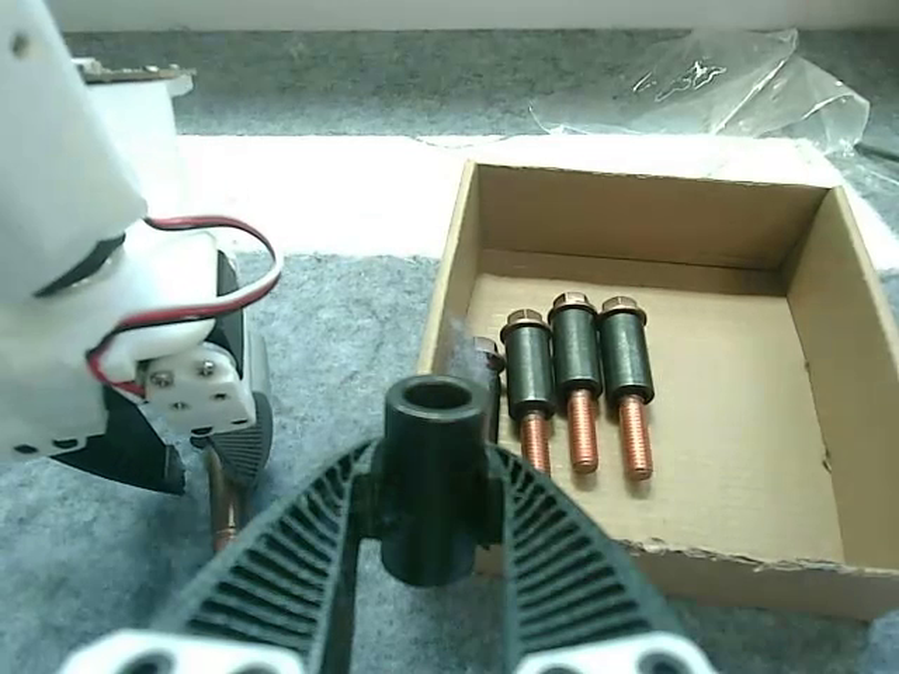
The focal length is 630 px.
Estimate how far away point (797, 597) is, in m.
0.188
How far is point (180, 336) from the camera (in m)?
0.142
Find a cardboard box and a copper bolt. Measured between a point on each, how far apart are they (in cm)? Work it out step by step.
Cardboard box: at (769, 504), depth ~ 22.4 cm
Copper bolt: at (635, 435), depth ~ 22.9 cm
Difference in the image plane ~ 5.1 cm
Depth difference = 22.9 - 22.4 = 0.5 cm
Straight-line distance = sqrt(difference in the image plane**2 + depth difference**2) = sqrt(5.1**2 + 0.5**2) = 5.1 cm
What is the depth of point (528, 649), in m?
0.078
